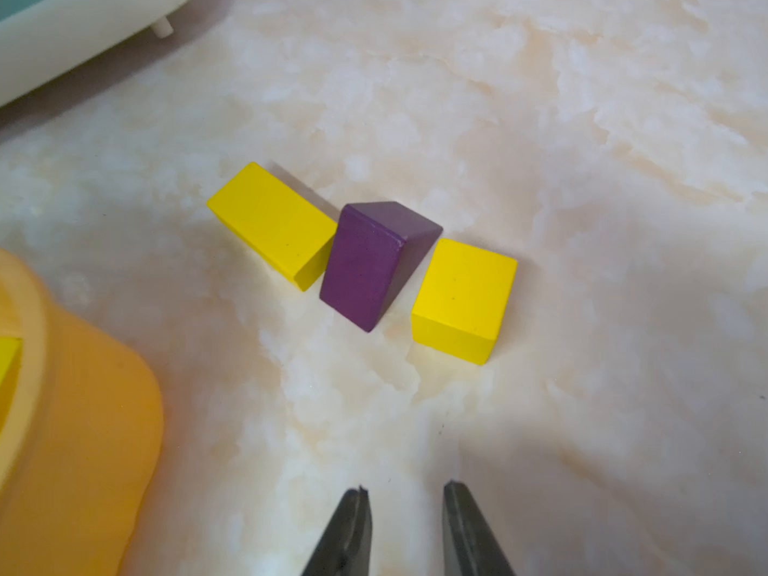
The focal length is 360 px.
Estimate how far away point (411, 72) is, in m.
0.212
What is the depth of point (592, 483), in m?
0.124
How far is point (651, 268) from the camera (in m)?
0.154
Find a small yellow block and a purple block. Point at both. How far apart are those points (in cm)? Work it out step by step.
Small yellow block: at (467, 287), depth ≈ 12.4 cm
Purple block: at (384, 241), depth ≈ 13.5 cm
Difference across the image ≈ 3.3 cm
Depth difference = 13.5 − 12.4 = 1.1 cm
Total distance = √(difference across the image² + depth difference²) = √(3.3² + 1.1²) = 3.5 cm
